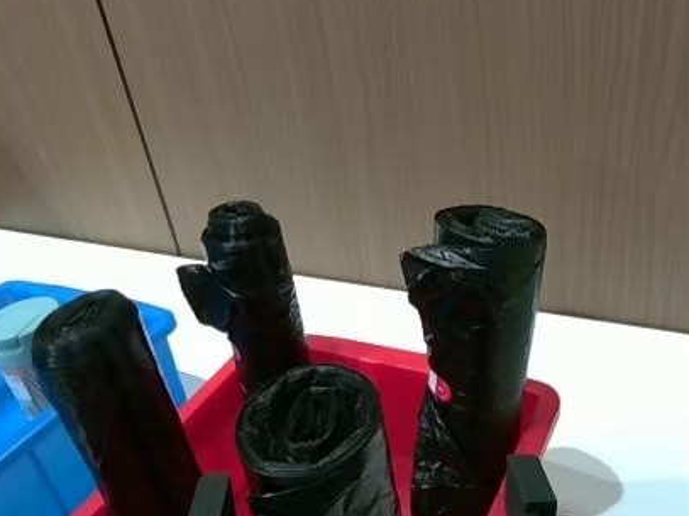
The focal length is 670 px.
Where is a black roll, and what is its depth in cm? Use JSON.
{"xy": [310, 430], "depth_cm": 18.8}
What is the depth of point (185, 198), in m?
0.625
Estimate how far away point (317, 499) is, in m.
0.173
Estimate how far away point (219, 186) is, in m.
0.597
